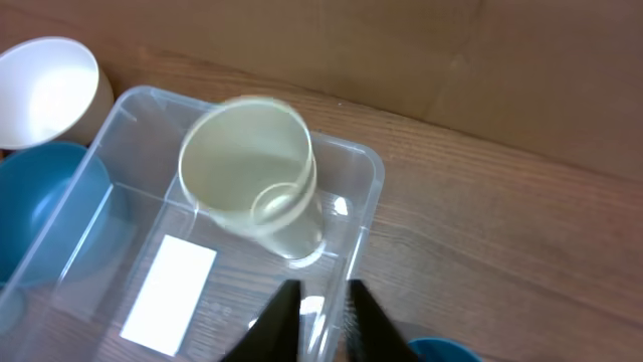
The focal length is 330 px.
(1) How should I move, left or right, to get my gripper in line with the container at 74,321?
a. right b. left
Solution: b. left
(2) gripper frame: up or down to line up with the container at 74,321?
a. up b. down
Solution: b. down
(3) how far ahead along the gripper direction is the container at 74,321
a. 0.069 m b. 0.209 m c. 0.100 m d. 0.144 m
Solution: b. 0.209 m
